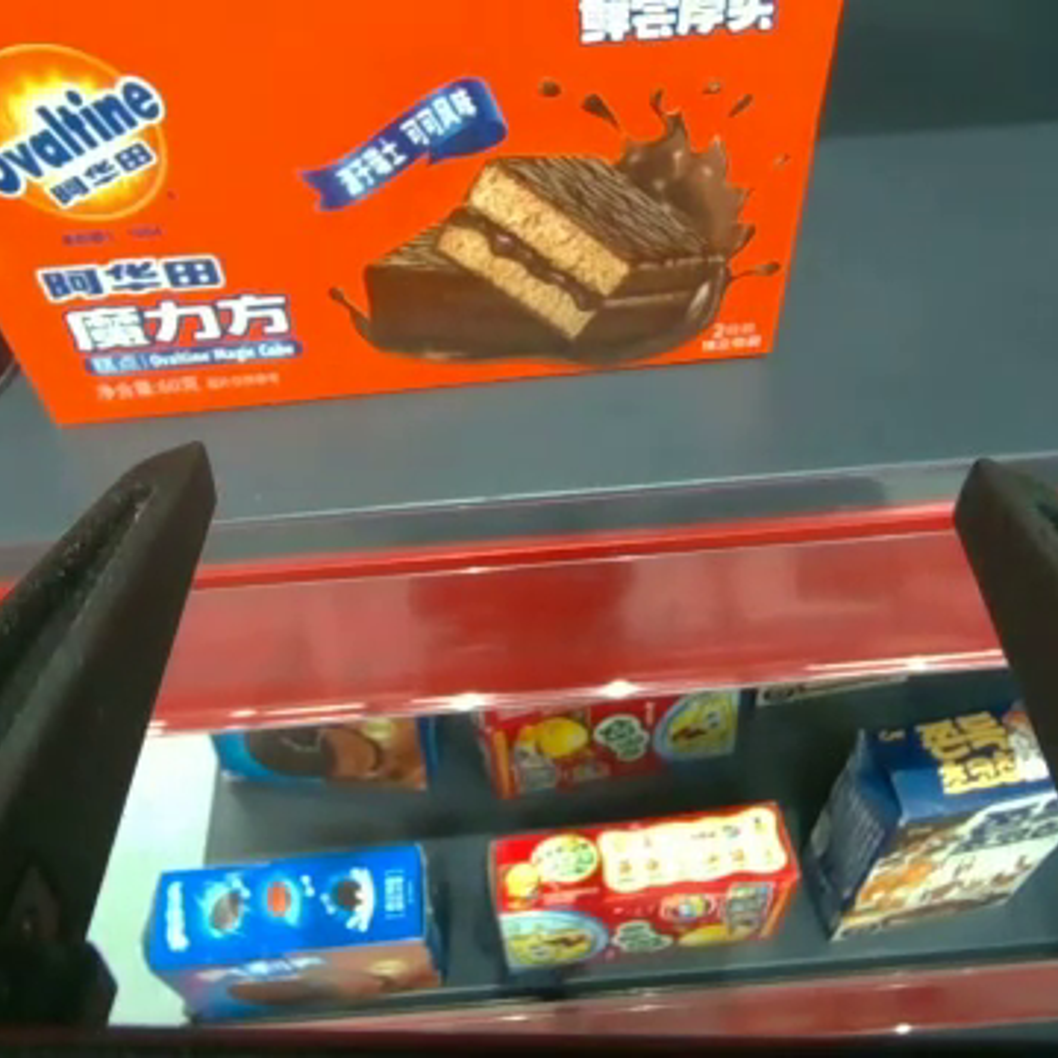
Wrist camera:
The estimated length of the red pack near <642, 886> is 144 mm.
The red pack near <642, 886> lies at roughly 452 mm from the camera.
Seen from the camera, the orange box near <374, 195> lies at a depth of 183 mm.
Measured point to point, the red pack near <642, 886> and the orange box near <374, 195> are 363 mm apart.
